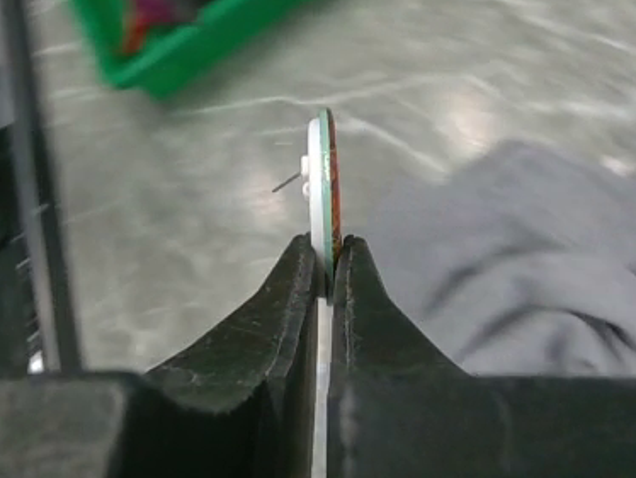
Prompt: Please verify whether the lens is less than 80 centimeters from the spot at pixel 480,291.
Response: yes

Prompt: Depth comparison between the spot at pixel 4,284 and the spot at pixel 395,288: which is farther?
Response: the spot at pixel 4,284

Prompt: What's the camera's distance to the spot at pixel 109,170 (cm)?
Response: about 57.6 centimeters

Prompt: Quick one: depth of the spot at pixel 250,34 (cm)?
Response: about 55.2 centimeters

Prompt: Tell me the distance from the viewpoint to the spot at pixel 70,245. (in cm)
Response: about 56.9 centimeters

